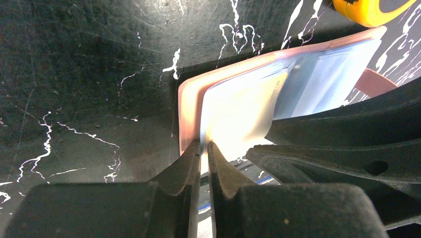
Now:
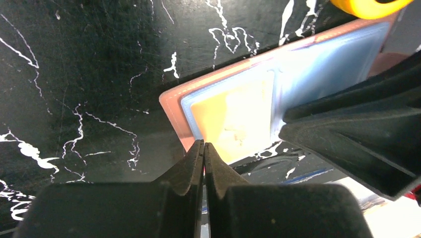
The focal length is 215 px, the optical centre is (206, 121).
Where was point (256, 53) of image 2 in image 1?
[259, 54]
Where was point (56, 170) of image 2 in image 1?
[7, 198]
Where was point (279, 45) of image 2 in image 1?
[282, 48]
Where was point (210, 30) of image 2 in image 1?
[220, 26]
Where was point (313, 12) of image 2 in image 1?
[316, 15]
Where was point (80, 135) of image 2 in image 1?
[46, 151]
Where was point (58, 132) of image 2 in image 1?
[14, 149]
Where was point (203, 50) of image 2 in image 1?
[209, 49]
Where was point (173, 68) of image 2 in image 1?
[174, 67]
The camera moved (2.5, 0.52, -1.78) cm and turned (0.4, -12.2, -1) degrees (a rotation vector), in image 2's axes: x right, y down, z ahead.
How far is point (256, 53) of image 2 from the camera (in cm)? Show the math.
In image 1: (259, 54)
Lens distortion: small
Corrected for the turn = (259, 54) rotated by (-0.4, 12.2, 1) degrees = (312, 52)
Disparity in x = 312 - 256 = 56 px
Pixels from centre = 312 - 206 = 106 px
Depth = (focal length · move right - pixels from centre · move ahead) / disparity = (215 · 2.5 - 106 · (-1.78)) / 56 = (537.5 - (-188.68)) / 56 = 726.18 / 56 = 13.0 cm
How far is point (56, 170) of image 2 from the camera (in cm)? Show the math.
In image 1: (7, 198)
Lens distortion: small
Corrected for the turn = (7, 198) rotated by (-0.4, 12.2, 1) degrees = (78, 186)
Disparity in x = 78 - 56 = 22 px
Pixels from centre = 78 - 206 = -128 px
Depth = (focal length · move right - pixels from centre · move ahead) / disparity = (215 · 2.5 - (-128) · (-1.78)) / 22 = (537.5 - 227.84) / 22 = 309.66 / 22 = 14.1 cm
